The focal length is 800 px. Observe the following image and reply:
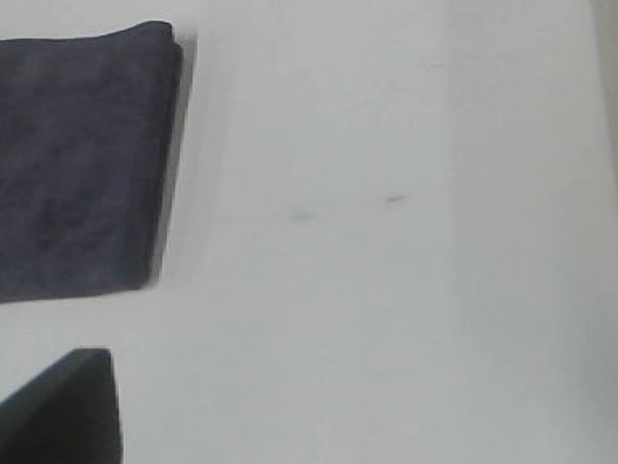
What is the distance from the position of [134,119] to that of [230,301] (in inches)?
5.00

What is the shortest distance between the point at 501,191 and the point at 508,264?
1.67 inches

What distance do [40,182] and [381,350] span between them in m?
0.227

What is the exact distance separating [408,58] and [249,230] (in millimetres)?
143

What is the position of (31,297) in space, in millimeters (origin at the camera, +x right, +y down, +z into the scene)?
(-157, 37, 476)

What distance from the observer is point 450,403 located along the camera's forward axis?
403 mm

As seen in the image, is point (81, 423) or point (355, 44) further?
point (355, 44)

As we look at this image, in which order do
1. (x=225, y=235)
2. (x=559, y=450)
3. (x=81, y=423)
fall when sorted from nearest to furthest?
(x=81, y=423), (x=559, y=450), (x=225, y=235)

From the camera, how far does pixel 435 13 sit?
0.491 meters

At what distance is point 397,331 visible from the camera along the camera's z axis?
0.423 meters

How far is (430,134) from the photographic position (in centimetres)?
46.1

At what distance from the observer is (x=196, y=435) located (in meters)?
0.430

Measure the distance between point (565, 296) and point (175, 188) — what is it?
23.4 centimetres

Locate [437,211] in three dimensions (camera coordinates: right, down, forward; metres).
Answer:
(0.071, -0.012, 0.442)

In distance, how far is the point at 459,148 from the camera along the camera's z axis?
0.453 meters

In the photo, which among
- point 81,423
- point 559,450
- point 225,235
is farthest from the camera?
point 225,235

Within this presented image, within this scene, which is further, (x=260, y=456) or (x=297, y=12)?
(x=297, y=12)

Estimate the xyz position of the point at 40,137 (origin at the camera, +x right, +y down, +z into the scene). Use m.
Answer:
(-0.162, -0.058, 0.502)

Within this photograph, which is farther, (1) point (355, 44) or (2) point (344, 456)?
(1) point (355, 44)

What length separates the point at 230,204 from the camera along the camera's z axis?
0.475 meters

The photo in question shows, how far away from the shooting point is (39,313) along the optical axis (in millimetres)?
478

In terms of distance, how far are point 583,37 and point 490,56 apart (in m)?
0.055

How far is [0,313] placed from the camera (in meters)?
0.484
